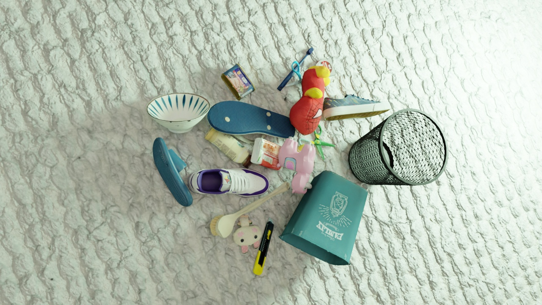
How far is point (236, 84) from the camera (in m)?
1.172
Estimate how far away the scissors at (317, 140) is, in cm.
126.2
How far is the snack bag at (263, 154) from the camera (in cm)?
118.0
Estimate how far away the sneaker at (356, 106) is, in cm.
127.8
